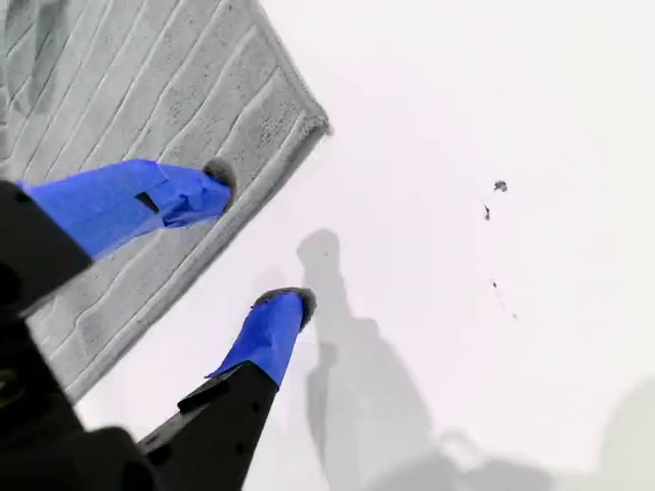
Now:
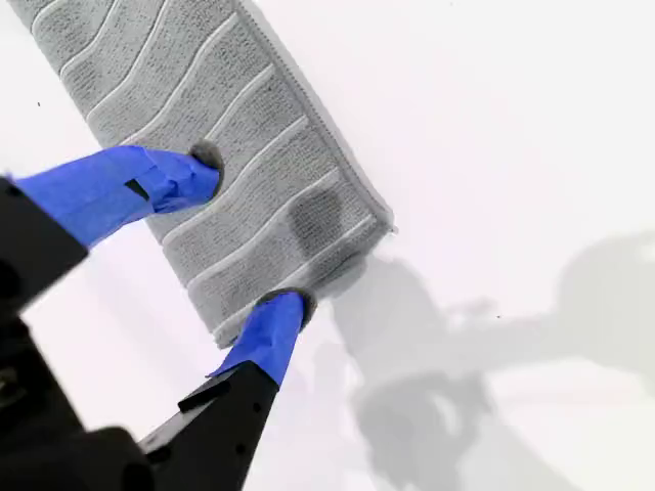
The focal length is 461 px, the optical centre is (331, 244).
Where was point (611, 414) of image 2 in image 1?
[437, 427]
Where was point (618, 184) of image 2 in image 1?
[480, 155]
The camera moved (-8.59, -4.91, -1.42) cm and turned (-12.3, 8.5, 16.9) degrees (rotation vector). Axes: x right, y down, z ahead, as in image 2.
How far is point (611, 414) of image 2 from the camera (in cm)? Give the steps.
In image 1: (437, 427)
Lens distortion: small
Corrected for the turn = (437, 427) rotated by (12.3, -8.5, -16.9) degrees = (395, 292)
Shift in x = 395 - 611 = -216 px
Pixels from centre = 395 - 331 = 64 px
Depth = (focal length × move right - pixels from centre × move ahead) / shift = (461 × (-8.59) - 64 × (-1.42)) / (-216) = (-3959.99 - (-90.88)) / (-216) = -3869.11 / (-216) = 17.9 cm
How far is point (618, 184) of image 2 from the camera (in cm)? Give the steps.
In image 1: (480, 155)
Lens distortion: small
Corrected for the turn = (480, 155) rotated by (12.3, -8.5, -16.9) degrees = (368, 20)
Shift in x = 368 - 618 = -250 px
Pixels from centre = 368 - 331 = 37 px
Depth = (focal length × move right - pixels from centre × move ahead) / shift = (461 × (-8.59) - 37 × (-1.42)) / (-250) = (-3959.99 - (-52.54)) / (-250) = -3907.45 / (-250) = 15.6 cm
